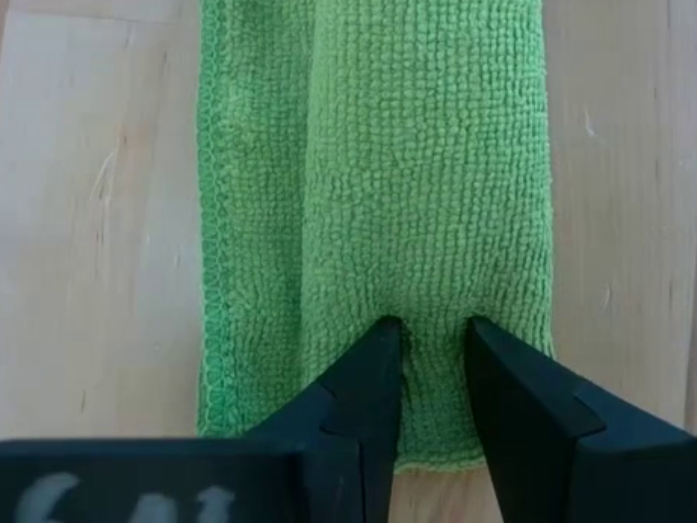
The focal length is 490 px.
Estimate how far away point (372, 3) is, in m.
0.103
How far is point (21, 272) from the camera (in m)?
0.115
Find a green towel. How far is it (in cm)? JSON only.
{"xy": [374, 170], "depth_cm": 10.2}
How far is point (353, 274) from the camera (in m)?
0.103
